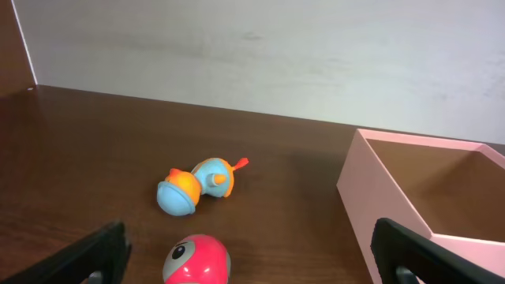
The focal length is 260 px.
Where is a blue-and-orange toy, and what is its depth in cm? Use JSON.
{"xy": [209, 181], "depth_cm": 32.9}
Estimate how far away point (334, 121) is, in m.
0.632
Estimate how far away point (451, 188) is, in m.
0.396
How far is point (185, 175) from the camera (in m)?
0.318
